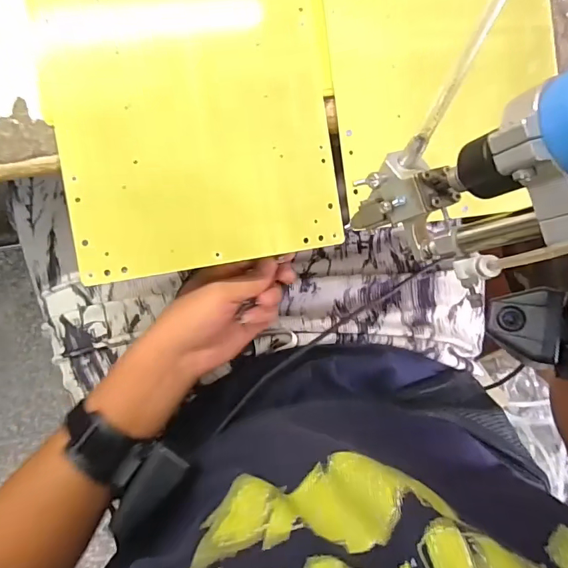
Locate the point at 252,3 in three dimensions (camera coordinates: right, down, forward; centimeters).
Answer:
(-2.4, -21.0, 30.9)

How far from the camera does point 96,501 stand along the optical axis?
0.321 m

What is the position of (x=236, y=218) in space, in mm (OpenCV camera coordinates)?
(-36, -49, 320)

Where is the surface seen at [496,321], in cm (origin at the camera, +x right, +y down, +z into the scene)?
(9.9, 1.7, 21.1)

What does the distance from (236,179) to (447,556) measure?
0.252 meters

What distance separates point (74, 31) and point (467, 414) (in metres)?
0.461

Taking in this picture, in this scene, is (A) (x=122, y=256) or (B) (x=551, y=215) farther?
(A) (x=122, y=256)

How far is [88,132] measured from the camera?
289mm

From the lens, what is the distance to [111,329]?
16.20 inches

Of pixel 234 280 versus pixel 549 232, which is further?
pixel 234 280

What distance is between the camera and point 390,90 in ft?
1.104

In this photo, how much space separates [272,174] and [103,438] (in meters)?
0.228

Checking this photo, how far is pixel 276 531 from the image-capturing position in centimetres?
24.9

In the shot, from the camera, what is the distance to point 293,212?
1.077 ft

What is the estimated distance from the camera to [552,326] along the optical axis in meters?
0.200

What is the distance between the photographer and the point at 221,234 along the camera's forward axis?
319 millimetres

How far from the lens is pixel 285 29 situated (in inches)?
12.42

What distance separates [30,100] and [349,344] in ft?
1.107

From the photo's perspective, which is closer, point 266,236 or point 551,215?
point 551,215

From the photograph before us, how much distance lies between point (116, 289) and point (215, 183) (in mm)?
174

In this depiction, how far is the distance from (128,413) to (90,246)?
125mm
